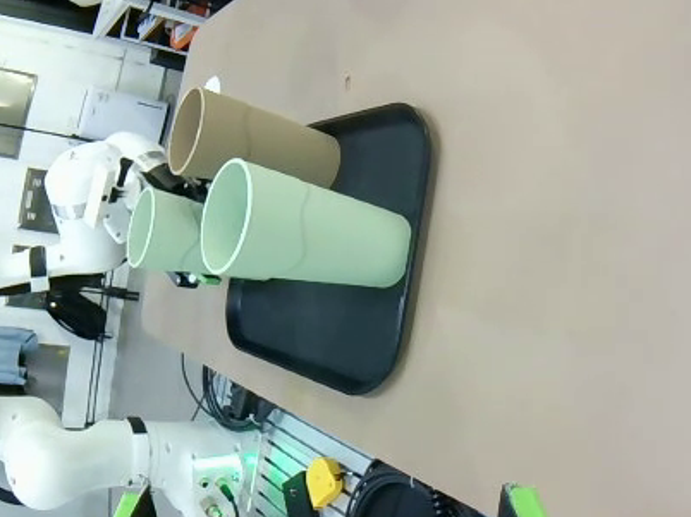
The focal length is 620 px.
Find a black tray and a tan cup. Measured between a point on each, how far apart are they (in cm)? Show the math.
Black tray: pixel (337, 334), depth ≈ 59.3 cm
Tan cup: pixel (219, 127), depth ≈ 53.2 cm
Offset across the image ≈ 21.3 cm
Depth offset = 59.3 - 53.2 = 6.1 cm
Total distance = sqrt(offset across the image^2 + depth offset^2) = sqrt(21.3^2 + 6.1^2) = 22.2 cm
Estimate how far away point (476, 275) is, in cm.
45.4
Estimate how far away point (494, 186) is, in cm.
44.6
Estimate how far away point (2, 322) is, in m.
3.85
